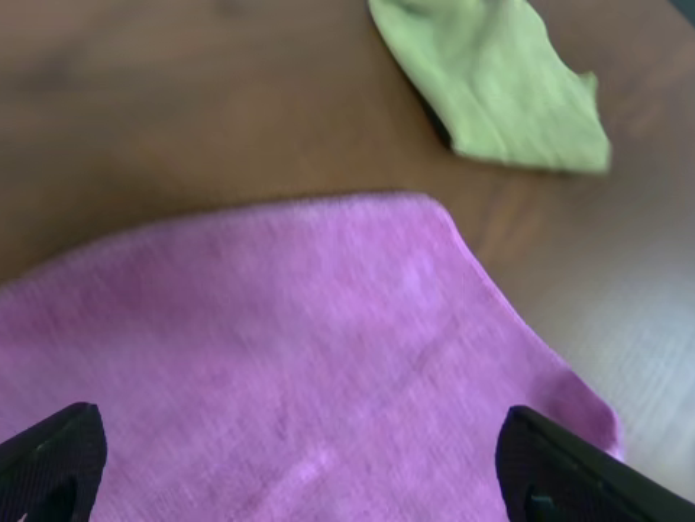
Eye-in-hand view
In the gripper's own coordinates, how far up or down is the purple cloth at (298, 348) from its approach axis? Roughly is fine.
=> down by 3 inches
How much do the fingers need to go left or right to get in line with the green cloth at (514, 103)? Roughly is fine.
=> right by 6 inches
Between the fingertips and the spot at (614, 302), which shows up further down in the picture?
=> the fingertips
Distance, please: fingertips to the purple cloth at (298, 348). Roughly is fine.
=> ~6 inches
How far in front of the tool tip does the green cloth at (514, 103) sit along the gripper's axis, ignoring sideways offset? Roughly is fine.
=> ~12 inches
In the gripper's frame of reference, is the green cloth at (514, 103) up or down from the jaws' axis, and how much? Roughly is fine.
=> up by 1 inch
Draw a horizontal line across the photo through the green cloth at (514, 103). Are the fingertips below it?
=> yes
